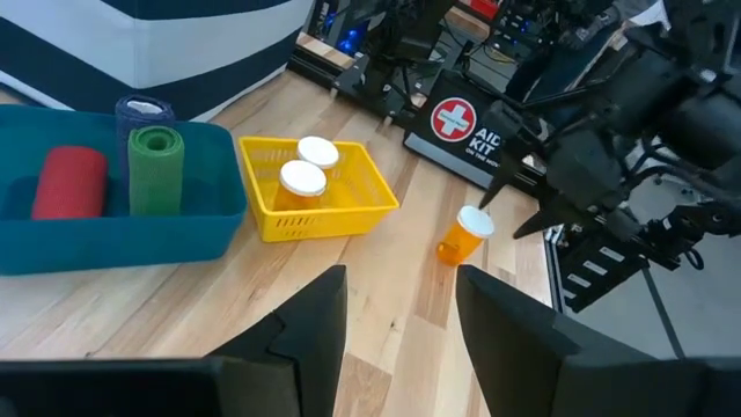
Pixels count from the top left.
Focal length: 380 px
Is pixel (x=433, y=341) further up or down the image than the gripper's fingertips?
Down

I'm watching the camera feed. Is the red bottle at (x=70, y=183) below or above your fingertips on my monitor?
Above

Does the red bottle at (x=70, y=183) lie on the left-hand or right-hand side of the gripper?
left

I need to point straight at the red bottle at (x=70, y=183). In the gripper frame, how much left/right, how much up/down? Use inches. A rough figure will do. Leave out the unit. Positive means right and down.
(-10, 1)

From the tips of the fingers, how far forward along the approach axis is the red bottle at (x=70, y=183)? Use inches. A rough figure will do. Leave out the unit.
8

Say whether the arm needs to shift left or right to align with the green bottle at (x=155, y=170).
left

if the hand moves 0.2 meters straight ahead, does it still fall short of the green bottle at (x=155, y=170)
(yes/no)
No

